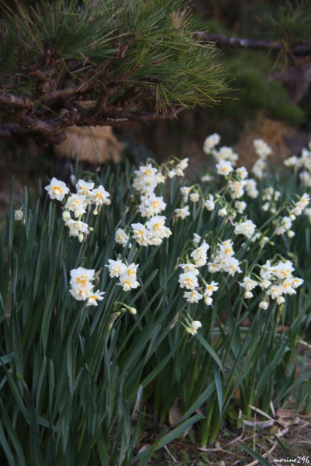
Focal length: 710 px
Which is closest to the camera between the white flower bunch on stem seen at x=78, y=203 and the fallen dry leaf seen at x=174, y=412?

The white flower bunch on stem

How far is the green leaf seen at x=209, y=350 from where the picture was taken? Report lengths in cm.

118.3 centimeters

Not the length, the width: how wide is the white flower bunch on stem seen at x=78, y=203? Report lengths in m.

0.096 meters

